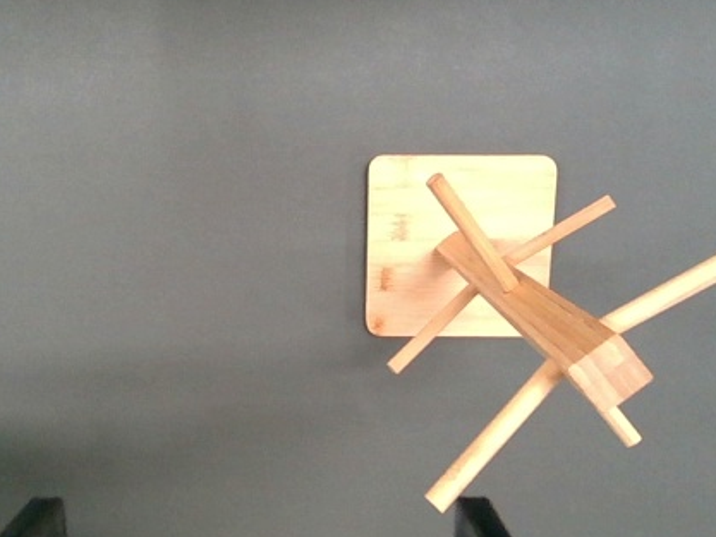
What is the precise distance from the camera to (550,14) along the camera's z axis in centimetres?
57.7

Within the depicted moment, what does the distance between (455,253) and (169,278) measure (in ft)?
0.85

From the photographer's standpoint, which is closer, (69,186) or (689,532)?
(69,186)

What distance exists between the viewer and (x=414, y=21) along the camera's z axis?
0.57 m

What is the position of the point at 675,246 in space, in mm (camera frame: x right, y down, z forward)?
(279, -19, 618)

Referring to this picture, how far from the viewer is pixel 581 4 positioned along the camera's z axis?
57.7 centimetres

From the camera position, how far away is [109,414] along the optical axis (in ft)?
2.02

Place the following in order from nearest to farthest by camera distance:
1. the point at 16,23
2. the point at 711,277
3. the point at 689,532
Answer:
the point at 711,277
the point at 16,23
the point at 689,532

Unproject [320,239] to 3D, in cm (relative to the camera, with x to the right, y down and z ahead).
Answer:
(-3.5, -2.6, 59.8)

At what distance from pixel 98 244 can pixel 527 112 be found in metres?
0.40

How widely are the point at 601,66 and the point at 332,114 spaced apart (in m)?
0.23

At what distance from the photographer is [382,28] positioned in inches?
22.47

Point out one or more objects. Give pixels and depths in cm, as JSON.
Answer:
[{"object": "wooden rack", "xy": [510, 302], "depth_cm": 36.5}]

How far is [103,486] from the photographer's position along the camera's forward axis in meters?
0.63

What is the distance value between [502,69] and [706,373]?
0.34m

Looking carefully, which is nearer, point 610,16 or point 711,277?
point 711,277

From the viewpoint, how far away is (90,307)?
0.60m

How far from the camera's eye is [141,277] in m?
0.59
